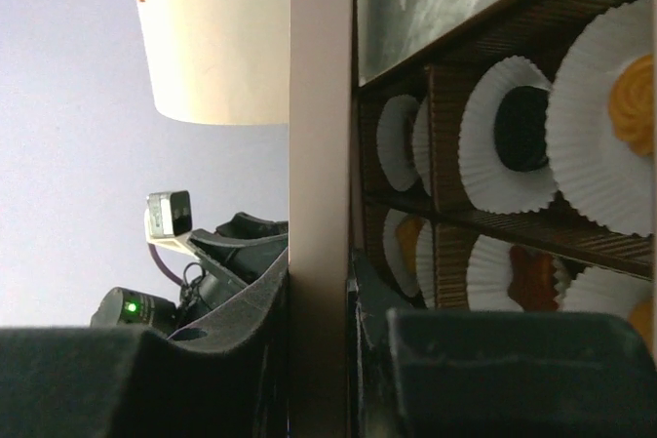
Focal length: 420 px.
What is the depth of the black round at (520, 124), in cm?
23.0
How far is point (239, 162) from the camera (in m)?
0.760
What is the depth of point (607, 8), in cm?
16.4
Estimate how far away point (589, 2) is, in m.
0.162
